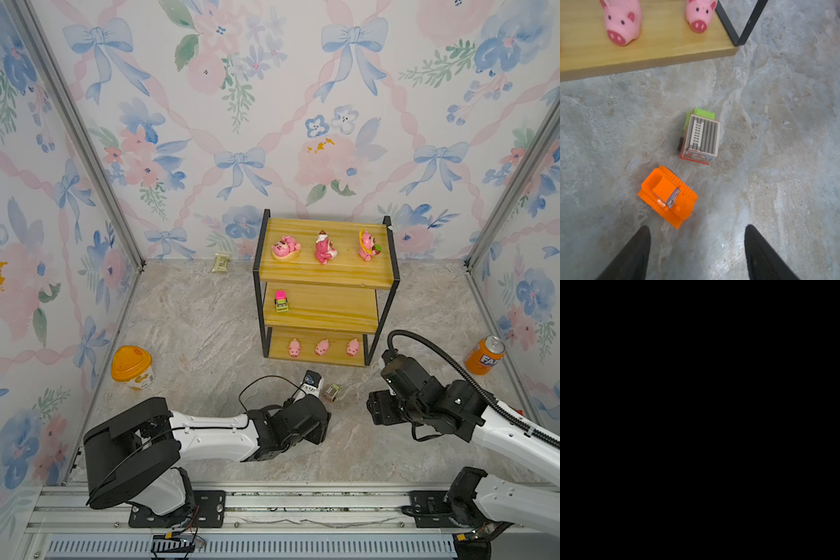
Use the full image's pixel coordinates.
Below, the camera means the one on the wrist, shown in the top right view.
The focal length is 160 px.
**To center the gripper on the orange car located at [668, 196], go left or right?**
Left

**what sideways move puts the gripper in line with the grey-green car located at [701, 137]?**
Right 0.004 metres

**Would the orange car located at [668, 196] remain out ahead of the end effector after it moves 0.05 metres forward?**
No

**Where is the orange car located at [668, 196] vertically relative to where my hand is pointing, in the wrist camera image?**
Up 0.009 metres

